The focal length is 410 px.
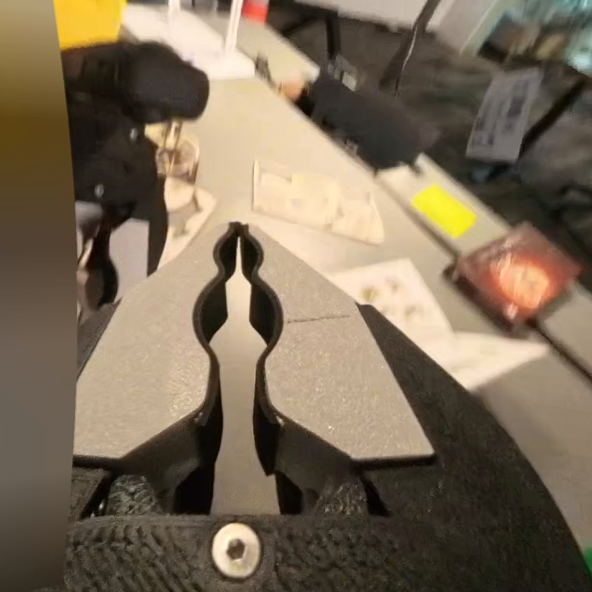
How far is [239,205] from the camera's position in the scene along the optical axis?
1.457 ft

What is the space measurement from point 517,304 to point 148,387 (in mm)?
504

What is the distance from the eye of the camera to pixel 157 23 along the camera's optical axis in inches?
25.41

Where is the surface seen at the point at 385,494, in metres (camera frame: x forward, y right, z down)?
(0.065, 0.012, 0.028)

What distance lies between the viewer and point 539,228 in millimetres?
2442

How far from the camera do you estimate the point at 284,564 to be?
0.052 metres

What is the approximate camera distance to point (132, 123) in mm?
225

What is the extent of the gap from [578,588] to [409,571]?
0.071 ft

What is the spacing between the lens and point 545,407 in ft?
1.456

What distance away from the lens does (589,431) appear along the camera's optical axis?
17.62 inches

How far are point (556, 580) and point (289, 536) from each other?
1.30 inches

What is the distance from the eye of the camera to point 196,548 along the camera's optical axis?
52 mm

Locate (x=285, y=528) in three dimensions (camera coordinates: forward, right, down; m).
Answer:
(0.055, -0.002, 0.029)

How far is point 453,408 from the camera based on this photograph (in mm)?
78

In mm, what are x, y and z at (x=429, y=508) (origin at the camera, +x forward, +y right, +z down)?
(64, 17, 29)
